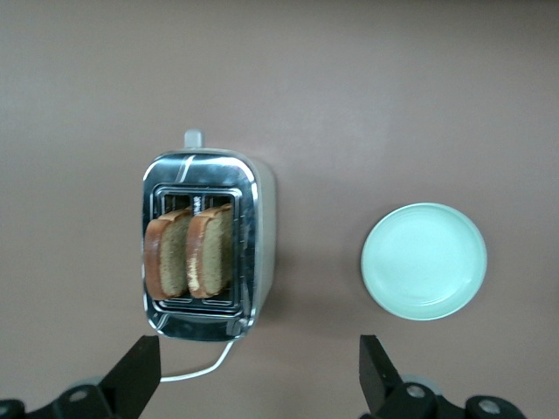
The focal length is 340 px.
Please give the horizontal and the vertical move that line up the jaws with the slice seen at 166,233.
5 inches left, 1 inch up
How far away along the pointing direction is the slice seen at 166,233 from the gripper fingertips?
9 inches
